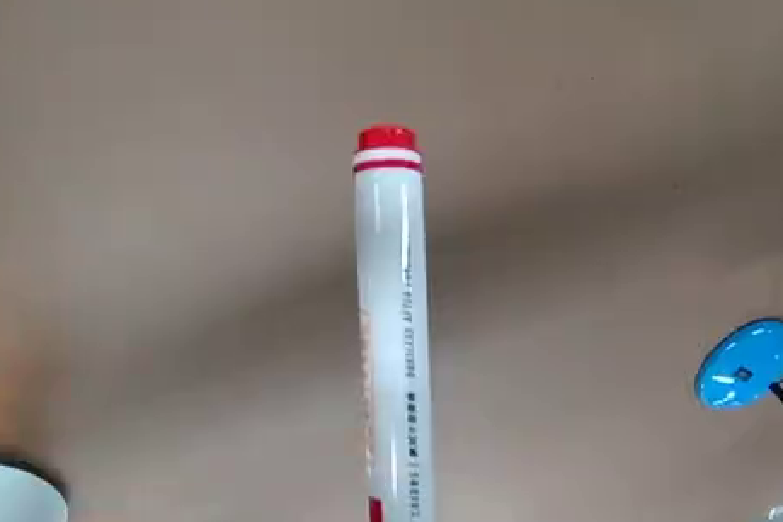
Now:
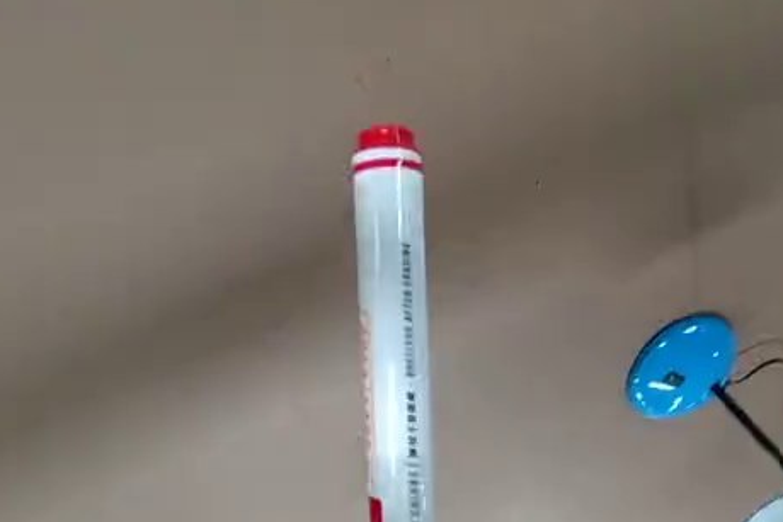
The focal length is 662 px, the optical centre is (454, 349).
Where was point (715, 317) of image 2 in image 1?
[781, 322]
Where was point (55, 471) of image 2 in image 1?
[205, 417]
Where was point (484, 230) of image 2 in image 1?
[620, 228]
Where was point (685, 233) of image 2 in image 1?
[776, 246]
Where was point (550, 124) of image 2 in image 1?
[697, 140]
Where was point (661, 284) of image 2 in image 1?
[746, 289]
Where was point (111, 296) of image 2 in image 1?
[300, 258]
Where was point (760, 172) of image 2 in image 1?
out of view
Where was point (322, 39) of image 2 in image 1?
[538, 46]
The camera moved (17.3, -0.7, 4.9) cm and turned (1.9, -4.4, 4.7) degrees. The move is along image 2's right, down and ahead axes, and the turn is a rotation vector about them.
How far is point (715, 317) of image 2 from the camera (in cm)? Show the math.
Same point in image 1: (781, 322)
Lens distortion: small
Corrected for the turn = (781, 322) rotated by (-1.9, 4.4, -4.7) degrees = (844, 313)
Parallax in x = 844 − 715 = 129 px
Pixels from centre = 844 − 454 = 390 px
Depth = (focal length × move right − pixels from centre × move ahead) ÷ parallax = (662 × 17.3 − 390 × 4.9) ÷ 129 = (11452.6 − 1911) ÷ 129 = 9541.6 ÷ 129 = 74.0 cm
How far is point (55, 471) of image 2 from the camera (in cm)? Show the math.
Same point in image 1: (205, 417)
Lens distortion: small
Corrected for the turn = (205, 417) rotated by (-1.9, 4.4, -4.7) degrees = (268, 455)
Parallax in x = 268 − 55 = 213 px
Pixels from centre = 268 − 454 = -186 px
Depth = (focal length × move right − pixels from centre × move ahead) ÷ parallax = (662 × 17.3 − (-186) × 4.9) ÷ 213 = (11452.6 − (-911.4)) ÷ 213 = 12364 ÷ 213 = 58.0 cm
